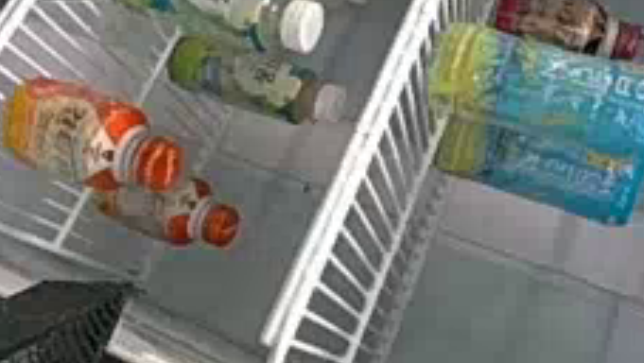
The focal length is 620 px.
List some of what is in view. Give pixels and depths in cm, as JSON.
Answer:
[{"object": "orange bottle", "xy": [80, 137], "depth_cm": 43.2}]

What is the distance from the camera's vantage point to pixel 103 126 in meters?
0.432

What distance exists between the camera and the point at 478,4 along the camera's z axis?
502 millimetres

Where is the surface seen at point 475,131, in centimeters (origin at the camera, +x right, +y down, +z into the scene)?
(12.7, -4.1, 50.5)

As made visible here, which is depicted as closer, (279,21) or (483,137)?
(279,21)

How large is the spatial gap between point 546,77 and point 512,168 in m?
0.131

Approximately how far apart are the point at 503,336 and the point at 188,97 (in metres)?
0.414

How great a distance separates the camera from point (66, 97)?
0.446 meters

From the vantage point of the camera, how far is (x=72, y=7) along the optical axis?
49.6cm

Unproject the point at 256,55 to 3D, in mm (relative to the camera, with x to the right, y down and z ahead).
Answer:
(-62, -121, 581)

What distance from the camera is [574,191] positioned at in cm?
47.9

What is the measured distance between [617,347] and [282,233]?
1.168 ft

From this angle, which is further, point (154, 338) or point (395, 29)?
point (395, 29)

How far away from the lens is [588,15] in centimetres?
53.7

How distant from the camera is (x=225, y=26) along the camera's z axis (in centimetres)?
47.3

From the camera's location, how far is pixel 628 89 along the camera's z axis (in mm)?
364

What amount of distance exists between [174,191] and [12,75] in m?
0.159

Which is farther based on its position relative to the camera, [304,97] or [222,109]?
[222,109]
